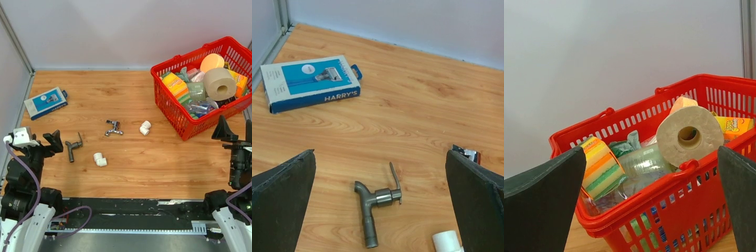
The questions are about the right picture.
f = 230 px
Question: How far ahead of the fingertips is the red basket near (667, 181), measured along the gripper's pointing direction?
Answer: 3.9 cm

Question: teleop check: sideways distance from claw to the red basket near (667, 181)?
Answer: right 2.5 cm

